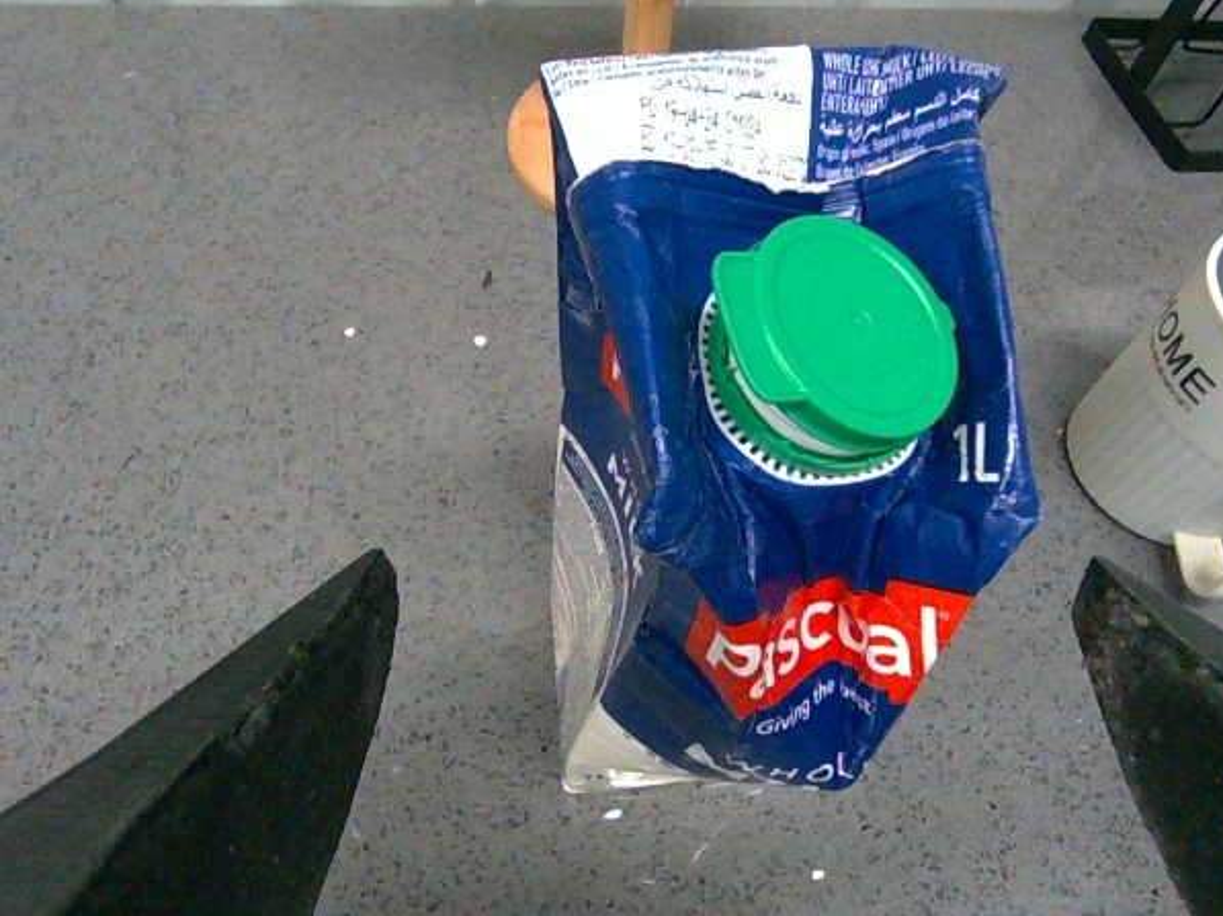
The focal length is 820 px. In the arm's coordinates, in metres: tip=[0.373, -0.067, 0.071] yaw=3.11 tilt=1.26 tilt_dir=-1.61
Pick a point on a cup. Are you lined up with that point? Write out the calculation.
Cup: at (1191, 439)
Going straight down, the gripper lands at: (737, 584)
Offset right in the picture ≈ 0.172 m
Offset up in the picture ≈ 0.127 m
Picture right, in the arm's axes = (cos(yaw), sin(yaw)) = (cos(3.11), sin(3.11)) = (-1.000, 0.032)
Picture up, in the arm's axes = (-sin(yaw), cos(yaw)) = (-0.032, -1.000)
Move = offset right × picture right + offset up × picture up = 0.172 × (-1.000, 0.032) + 0.127 × (-0.032, -1.000) = (-0.176, -0.121) m
New position = tip + move = (0.373, -0.067) + (-0.176, -0.121) = (0.197, -0.188) m
Length of the move = √((-0.176)² + (-0.121)²) = 0.214 m
Lined up (within 0.02 m)? 0.214 ≥ 0.02, so no
